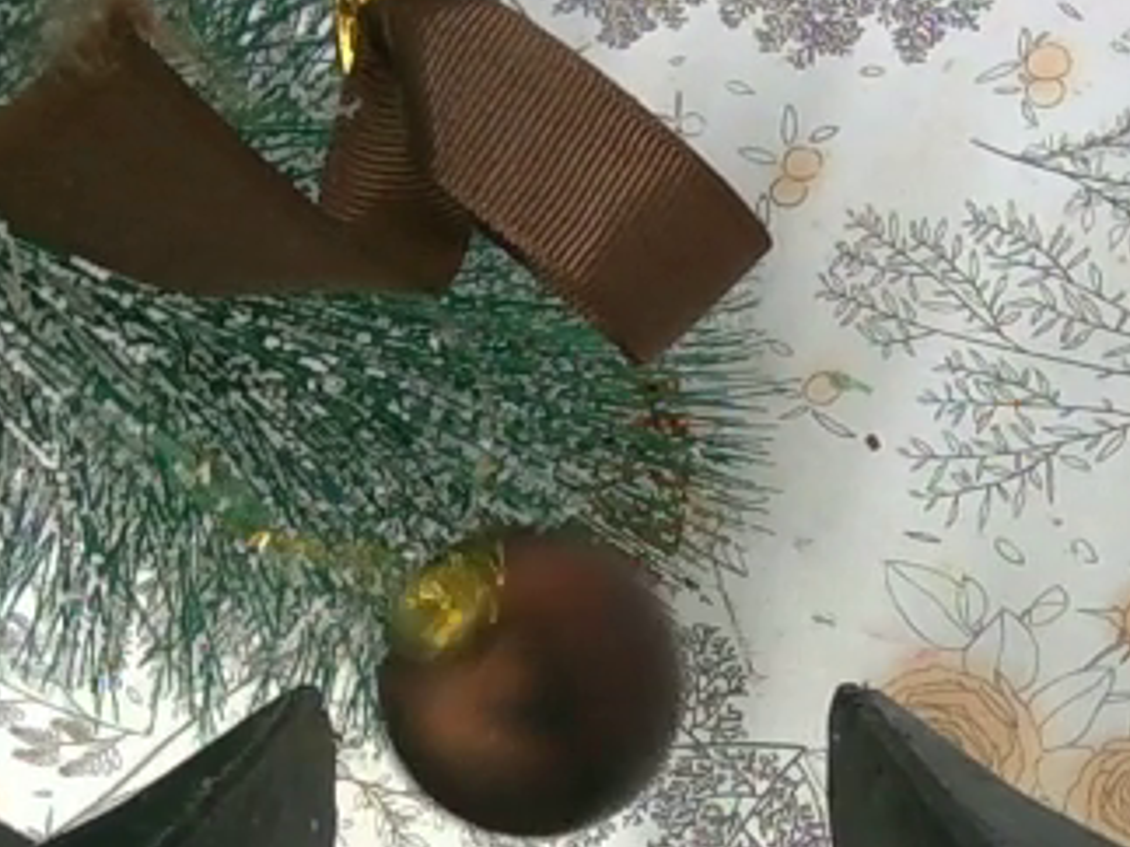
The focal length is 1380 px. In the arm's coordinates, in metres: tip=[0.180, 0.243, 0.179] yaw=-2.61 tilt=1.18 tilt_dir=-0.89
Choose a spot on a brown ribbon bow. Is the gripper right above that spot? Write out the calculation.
Brown ribbon bow: pixel (372, 33)
Going straight down, the gripper lands at: (848, 841)
Offset right in the picture ≈ -0.009 m
Offset up in the picture ≈ 0.069 m
Picture right, in the arm's axes = (cos(yaw), sin(yaw)) = (cos(-2.61), sin(-2.61)) = (-0.862, -0.507)
Picture up, in the arm's axes = (-sin(yaw), cos(yaw)) = (0.507, -0.862)
Move = offset right × picture right + offset up × picture up = -0.009 × (-0.862, -0.507) + 0.069 × (0.507, -0.862) = (0.043, -0.055) m
Target = tip + move = (0.180, 0.243) + (0.043, -0.055) = (0.223, 0.188) m
Distance to move = √(0.043² + (-0.055)²) = 0.070 m
Lined up (within 0.02 m)? 0.070 ≥ 0.02, so no
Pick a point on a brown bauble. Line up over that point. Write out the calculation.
Brown bauble: pixel (530, 684)
Going straight down, the gripper lands at: (848, 841)
Offset right in the picture ≈ -0.021 m
Offset up in the picture ≈ 0.014 m
Picture right, in the arm's axes = (cos(yaw), sin(yaw)) = (cos(-2.61), sin(-2.61)) = (-0.862, -0.507)
Picture up, in the arm's axes = (-sin(yaw), cos(yaw)) = (0.507, -0.862)
Move = offset right × picture right + offset up × picture up = -0.021 × (-0.862, -0.507) + 0.014 × (0.507, -0.862) = (0.025, -0.001) m
Target = tip + move = (0.180, 0.243) + (0.025, -0.001) = (0.205, 0.242) m
Distance to move = √(0.025² + (-0.001)²) = 0.025 m
Lined up to begin with (within 0.02 m)? 0.025 ≥ 0.02, so no
